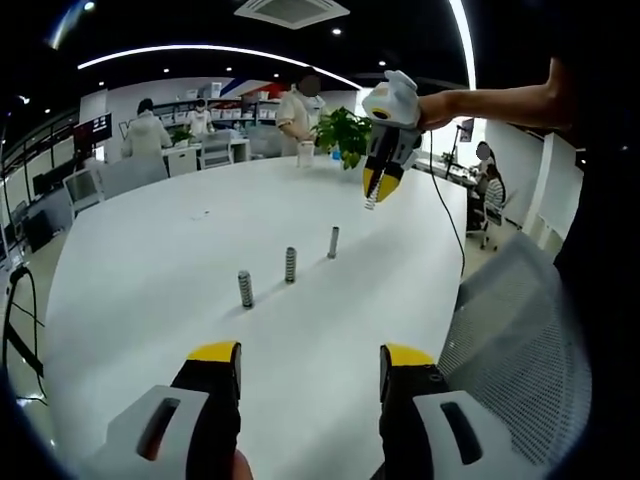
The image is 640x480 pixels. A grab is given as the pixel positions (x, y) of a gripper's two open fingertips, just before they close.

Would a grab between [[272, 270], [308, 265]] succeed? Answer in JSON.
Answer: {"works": true}

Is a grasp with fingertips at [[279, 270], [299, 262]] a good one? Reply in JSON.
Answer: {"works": true}

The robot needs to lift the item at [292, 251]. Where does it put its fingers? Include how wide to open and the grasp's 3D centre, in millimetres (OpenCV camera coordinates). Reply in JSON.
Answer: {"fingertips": [[283, 258], [298, 275]], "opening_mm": 45, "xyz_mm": [-35, 26, 308]}

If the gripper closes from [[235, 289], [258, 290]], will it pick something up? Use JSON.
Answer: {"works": true}

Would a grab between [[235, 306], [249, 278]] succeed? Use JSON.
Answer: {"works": true}

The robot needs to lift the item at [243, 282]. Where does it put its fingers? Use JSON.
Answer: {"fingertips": [[229, 290], [263, 293]]}

